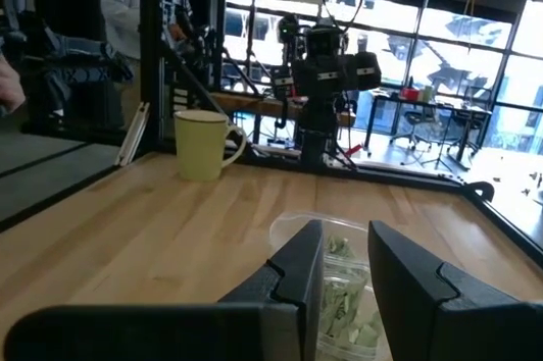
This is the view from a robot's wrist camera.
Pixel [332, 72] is 22.5 cm above the tabletop.
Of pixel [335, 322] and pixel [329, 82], pixel [329, 82] is higher.
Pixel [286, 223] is 3.9 cm above the tabletop.
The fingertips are 19.3 cm off the tabletop.
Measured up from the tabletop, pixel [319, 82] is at 20.6 cm.
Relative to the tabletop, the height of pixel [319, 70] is 22.6 cm.
